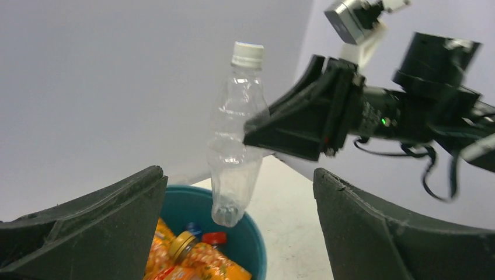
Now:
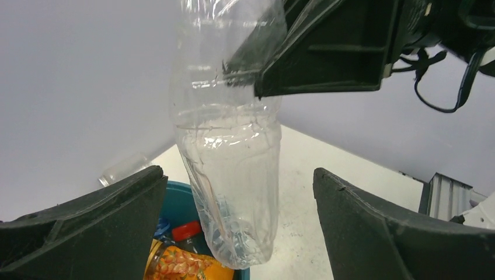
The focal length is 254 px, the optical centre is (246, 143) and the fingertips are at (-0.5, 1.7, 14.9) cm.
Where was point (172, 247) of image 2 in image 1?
[203, 242]
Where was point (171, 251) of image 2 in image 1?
[203, 245]
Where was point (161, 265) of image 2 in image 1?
[192, 253]
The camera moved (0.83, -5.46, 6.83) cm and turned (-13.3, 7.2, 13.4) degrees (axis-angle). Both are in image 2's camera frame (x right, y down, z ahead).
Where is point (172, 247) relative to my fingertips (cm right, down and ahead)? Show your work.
In image 1: (203, 242)
Lens distortion: small
Corrected for the turn = (203, 242) rotated by (13.3, -7.2, -13.4) degrees = (190, 191)
Parallax in y = 191 − 247 = -56 px
Pixels from centre = 191 − 143 = 48 px
Depth = (focal length × move down − pixels from centre × move ahead) ÷ parallax = (254 × (-5.46) − 48 × 6.83) ÷ (-56) = (-1386.84 − 327.84) ÷ (-56) = -1714.68 ÷ (-56) = 30.6 cm
Right of the camera = (x − centre x) × depth ÷ focal length = (172 − 246) × 30.6 ÷ 254 = -8.9 cm
Down from the camera = (y − centre y) × depth ÷ focal length = (247 − 143) × 30.6 ÷ 254 = 12.5 cm
Offset = (right, down, depth) − fingertips = (-8.9, 12.5, 30.6) − (-0.5, 1.7, 14.9) = (-8.4, 10.8, 15.7) cm
Between the fingers? no
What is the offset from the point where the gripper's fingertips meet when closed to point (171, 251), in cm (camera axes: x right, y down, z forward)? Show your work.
In image 1: (203, 245)
Lens distortion: small
Corrected for the turn = (203, 245) rotated by (13.3, -7.2, -13.4) degrees = (191, 194)
Parallax in y = 194 − 251 = -57 px
Pixels from centre = 194 − 143 = 51 px
Depth = (focal length × move down − pixels from centre × move ahead) ÷ parallax = (254 × (-5.46) − 51 × 6.83) ÷ (-57) = (-1386.84 − 348.33) ÷ (-57) = -1735.17 ÷ (-57) = 30.4 cm
Right of the camera ≈ -9.0 cm
Down from the camera ≈ 13.2 cm
Offset = (right, down, depth) − fingertips = (-9.0, 13.2, 30.4) − (-0.5, 1.7, 14.9) = (-8.5, 11.5, 15.5) cm
Between the fingers? no
